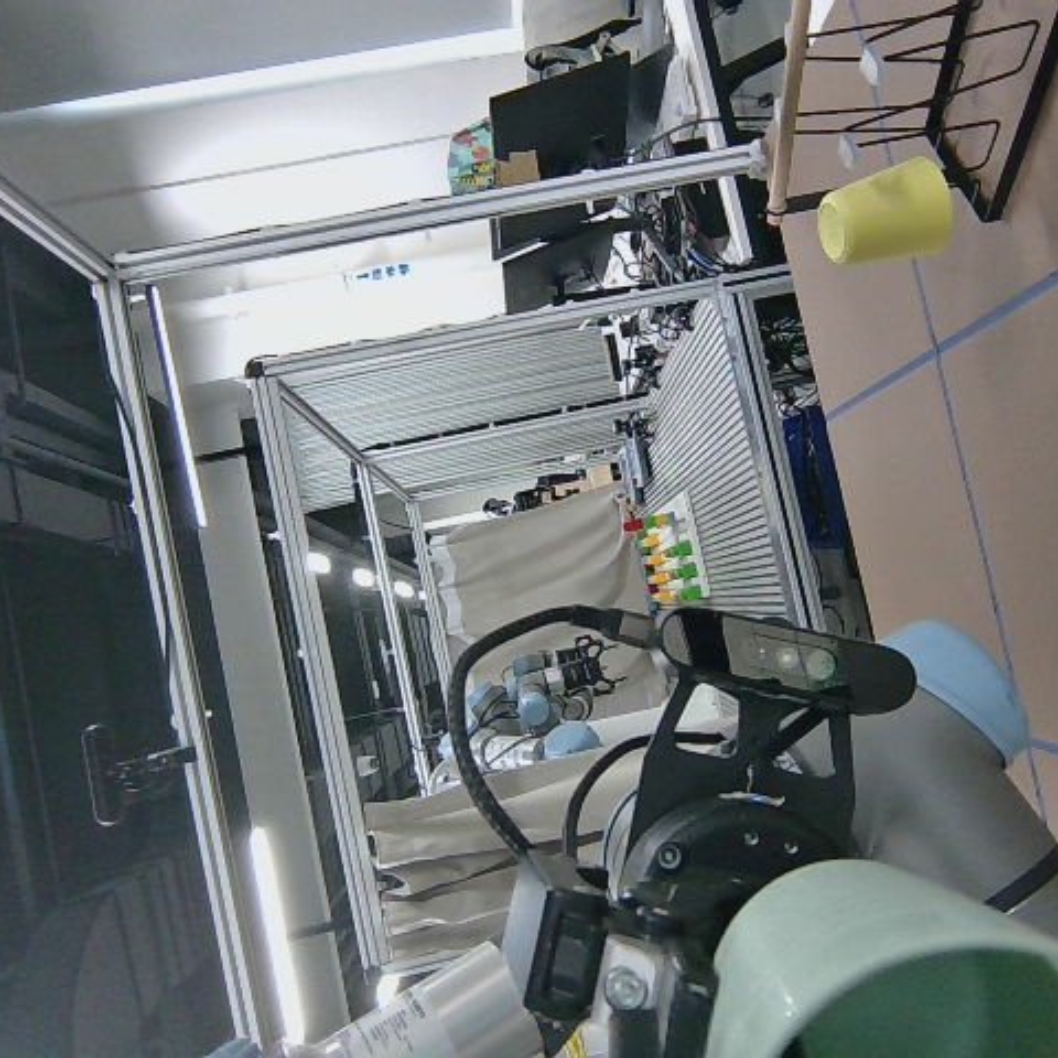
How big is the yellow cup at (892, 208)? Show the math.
Physical size ≈ 9.9 cm
Opposite edges: (819, 219), (950, 201)
Size in pixels = √((950 − 819)² + (219 − 201)²) = 132 px
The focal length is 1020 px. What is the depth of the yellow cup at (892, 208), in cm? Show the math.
Distance from the camera = focal length × physical size ÷ size in pixels = 1020 × 9.9 ÷ 132 = 76.5 cm
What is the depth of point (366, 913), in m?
1.767
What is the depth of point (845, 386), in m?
1.329
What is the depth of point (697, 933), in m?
0.256
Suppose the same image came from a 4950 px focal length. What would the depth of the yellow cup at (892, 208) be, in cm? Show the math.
Distance from the camera = focal length × physical size ÷ size in pixels = 4950 × 9.9 ÷ 132 = 371.2 cm
